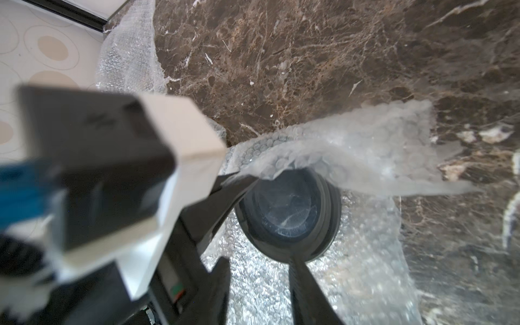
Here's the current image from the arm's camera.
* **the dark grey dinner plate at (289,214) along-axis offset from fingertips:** 12.1 centimeters
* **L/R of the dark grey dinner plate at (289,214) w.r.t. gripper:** right
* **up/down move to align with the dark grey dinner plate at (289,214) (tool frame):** 7.5 centimeters down
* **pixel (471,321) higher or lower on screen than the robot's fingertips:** lower
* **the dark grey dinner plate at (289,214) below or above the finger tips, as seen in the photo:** above
